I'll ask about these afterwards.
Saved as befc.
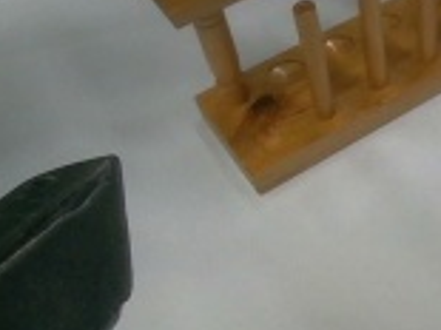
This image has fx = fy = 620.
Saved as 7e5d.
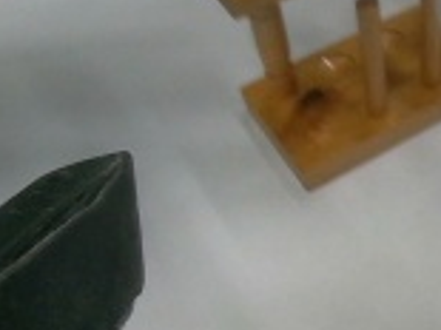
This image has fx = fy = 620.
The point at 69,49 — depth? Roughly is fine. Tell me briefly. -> Somewhere near 0.39 m.
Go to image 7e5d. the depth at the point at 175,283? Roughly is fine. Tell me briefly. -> Approximately 0.26 m.
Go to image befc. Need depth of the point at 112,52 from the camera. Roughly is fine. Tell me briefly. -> 0.40 m or so.
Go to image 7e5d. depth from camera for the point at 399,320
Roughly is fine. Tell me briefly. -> I'd say 0.22 m.
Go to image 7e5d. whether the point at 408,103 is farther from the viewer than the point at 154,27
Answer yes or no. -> No.
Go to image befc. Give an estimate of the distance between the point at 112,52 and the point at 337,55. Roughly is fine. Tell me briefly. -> Best guess: 0.15 m.
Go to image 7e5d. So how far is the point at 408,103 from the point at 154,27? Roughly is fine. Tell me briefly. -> That's roughly 0.18 m.
